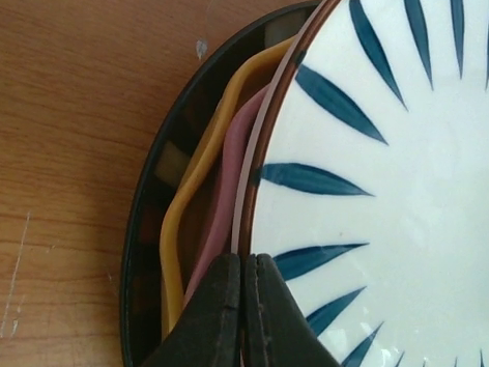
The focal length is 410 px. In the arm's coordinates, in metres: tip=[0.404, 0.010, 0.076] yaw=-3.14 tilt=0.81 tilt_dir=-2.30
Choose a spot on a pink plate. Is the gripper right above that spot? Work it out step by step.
Pink plate: at (221, 213)
Where the gripper would land: (190, 262)
Error right in the image ≈ 0.000 m
Error up in the image ≈ 0.015 m
Image right, in the arm's axes = (cos(yaw), sin(yaw)) = (cos(-3.14), sin(-3.14)) = (-1.000, -0.002)
Image up, in the arm's axes = (-sin(yaw), cos(yaw)) = (0.002, -1.000)
Move = error right × image right + error up × image up = 0.000 × (-1.000, -0.002) + 0.015 × (0.002, -1.000) = (0.000, -0.015) m
Target = tip + move = (0.404, 0.010) + (0.000, -0.015) = (0.404, -0.005) m
Length of the move = √(0.000² + (-0.015)²) = 0.015 m
Lined up (within 0.02 m)? 0.015 < 0.02, so yes
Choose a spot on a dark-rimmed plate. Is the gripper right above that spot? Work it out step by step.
Dark-rimmed plate: at (149, 224)
Where the gripper would land: (190, 262)
Error right in the image ≈ -0.009 m
Error up in the image ≈ 0.010 m
Image right, in the arm's axes = (cos(yaw), sin(yaw)) = (cos(-3.14), sin(-3.14)) = (-1.000, -0.002)
Image up, in the arm's axes = (-sin(yaw), cos(yaw)) = (0.002, -1.000)
Move = error right × image right + error up × image up = -0.009 × (-1.000, -0.002) + 0.010 × (0.002, -1.000) = (0.009, -0.010) m
Target = tip + move = (0.404, 0.010) + (0.009, -0.010) = (0.413, 0.000) m
Length of the move = √(0.009² + (-0.010)²) = 0.013 m
Lined up (within 0.02 m)? 0.013 < 0.02, so yes
